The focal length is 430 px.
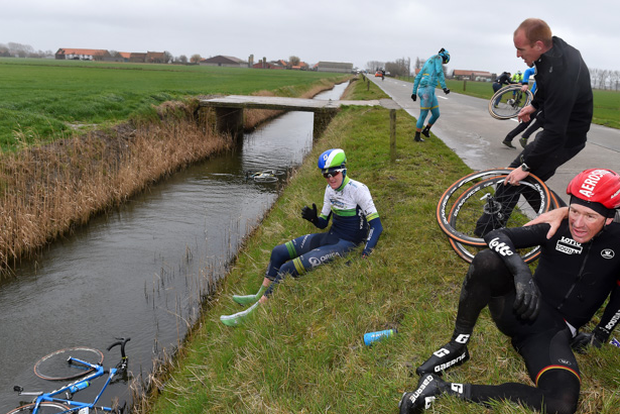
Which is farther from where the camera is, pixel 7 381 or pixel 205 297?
pixel 205 297

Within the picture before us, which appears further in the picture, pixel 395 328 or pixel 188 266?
pixel 188 266

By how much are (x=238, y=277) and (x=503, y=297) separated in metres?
5.61

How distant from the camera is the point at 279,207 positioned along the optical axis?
11014 millimetres

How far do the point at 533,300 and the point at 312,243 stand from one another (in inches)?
138

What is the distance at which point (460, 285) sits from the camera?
4.60 meters

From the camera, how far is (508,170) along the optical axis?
201 inches

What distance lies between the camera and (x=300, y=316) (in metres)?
5.02

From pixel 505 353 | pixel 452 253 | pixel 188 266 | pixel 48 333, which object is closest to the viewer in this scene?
pixel 505 353

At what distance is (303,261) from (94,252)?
22.2 feet

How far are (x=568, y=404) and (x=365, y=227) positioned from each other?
11.9 ft

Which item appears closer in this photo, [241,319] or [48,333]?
[241,319]

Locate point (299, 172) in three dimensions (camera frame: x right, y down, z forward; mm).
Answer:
(-328, -1161, 14308)

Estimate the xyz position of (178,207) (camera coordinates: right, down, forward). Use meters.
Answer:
(-4.07, 0.02, 13.44)

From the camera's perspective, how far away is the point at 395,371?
11.3ft

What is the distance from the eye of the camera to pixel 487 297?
3.07 meters

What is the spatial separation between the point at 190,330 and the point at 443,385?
5.11 metres

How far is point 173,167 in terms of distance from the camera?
1729cm

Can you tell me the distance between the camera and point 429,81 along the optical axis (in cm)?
1020

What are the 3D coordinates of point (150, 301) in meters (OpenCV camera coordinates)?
(-3.00, 1.78, 8.14)

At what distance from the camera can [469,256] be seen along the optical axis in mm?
4898

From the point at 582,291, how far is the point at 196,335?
544cm

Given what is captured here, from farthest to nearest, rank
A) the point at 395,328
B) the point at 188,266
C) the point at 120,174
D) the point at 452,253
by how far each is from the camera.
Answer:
the point at 120,174, the point at 188,266, the point at 452,253, the point at 395,328
